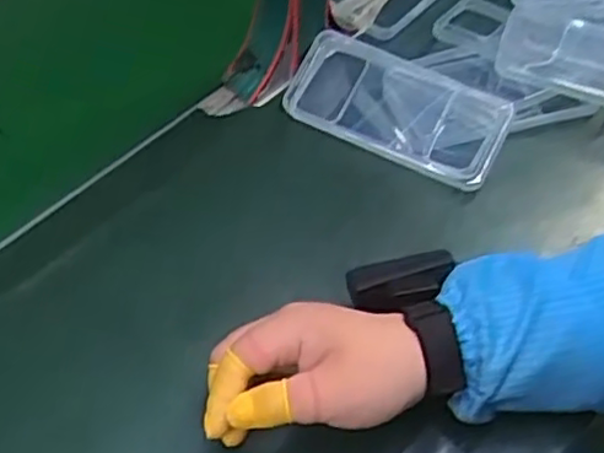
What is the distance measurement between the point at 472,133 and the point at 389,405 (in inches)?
11.41

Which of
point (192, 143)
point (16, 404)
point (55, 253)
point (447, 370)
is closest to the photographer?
point (447, 370)

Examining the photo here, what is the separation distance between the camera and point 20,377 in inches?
21.57

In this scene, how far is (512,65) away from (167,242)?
13.10 inches

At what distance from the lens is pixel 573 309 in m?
0.494

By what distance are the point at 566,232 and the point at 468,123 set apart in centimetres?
12.2

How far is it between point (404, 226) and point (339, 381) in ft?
0.724

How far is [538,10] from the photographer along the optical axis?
2.347 feet

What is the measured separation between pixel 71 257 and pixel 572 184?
0.414m

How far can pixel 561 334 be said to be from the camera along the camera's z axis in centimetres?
49.0

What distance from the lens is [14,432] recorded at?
524 millimetres

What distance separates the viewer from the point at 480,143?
26.45 inches

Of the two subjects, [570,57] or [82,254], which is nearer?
[82,254]

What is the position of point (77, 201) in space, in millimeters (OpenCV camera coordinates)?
(-180, -20, 631)

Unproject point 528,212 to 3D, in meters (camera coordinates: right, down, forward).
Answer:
(0.185, -0.011, 0.669)

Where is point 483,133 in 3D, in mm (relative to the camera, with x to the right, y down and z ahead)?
(150, -77, 676)

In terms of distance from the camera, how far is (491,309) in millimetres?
493

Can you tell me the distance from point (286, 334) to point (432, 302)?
10.0cm

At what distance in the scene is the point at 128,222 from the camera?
0.634 m

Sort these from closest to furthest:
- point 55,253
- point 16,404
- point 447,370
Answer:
1. point 447,370
2. point 16,404
3. point 55,253

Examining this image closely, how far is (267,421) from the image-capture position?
1.500 feet

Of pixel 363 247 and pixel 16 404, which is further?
pixel 363 247
